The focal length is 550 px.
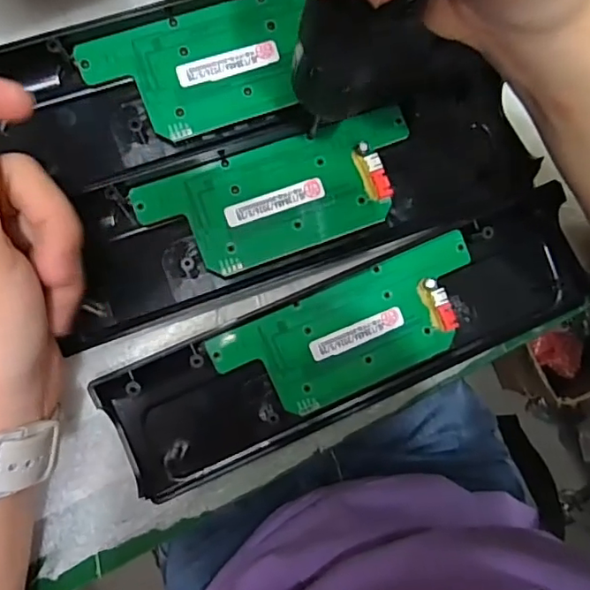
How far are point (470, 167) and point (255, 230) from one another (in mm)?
117

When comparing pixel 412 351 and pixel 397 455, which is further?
pixel 397 455

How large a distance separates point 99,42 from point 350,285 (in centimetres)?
16.2

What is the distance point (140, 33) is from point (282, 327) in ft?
0.500

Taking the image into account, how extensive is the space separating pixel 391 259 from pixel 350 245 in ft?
0.073

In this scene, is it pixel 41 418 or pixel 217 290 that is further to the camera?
pixel 217 290

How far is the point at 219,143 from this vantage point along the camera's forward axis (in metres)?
0.277

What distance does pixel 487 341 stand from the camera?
0.291 meters

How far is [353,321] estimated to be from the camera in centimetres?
27.2

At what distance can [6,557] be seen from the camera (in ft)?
0.703

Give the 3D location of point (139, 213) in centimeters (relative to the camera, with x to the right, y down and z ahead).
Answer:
(-7.3, -3.8, 26.6)

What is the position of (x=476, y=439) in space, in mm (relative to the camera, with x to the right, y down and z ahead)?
(158, 125, 462)

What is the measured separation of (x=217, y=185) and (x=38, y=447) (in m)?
0.141

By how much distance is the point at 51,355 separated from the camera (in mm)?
210

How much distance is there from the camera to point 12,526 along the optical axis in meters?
0.214

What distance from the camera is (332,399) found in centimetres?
26.9

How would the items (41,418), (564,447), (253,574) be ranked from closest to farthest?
(41,418) < (253,574) < (564,447)

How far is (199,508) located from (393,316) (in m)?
0.139

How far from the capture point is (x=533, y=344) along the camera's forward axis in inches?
37.15

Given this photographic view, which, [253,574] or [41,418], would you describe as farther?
[253,574]

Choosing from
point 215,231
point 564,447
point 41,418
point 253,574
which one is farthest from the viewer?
point 564,447

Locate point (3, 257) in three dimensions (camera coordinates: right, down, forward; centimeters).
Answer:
(-9.4, -1.2, 18.3)

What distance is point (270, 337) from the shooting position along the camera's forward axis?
266 mm
